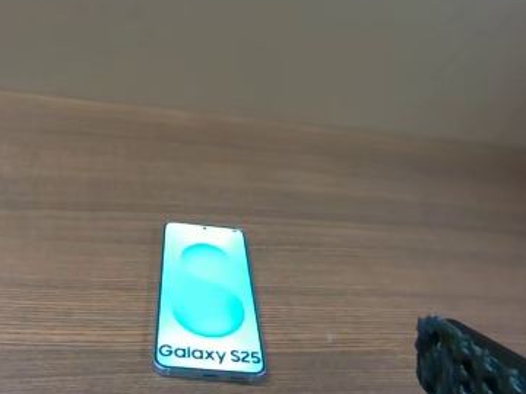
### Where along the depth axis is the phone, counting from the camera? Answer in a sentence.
In camera coordinates, the phone has a depth of 12.1 inches.

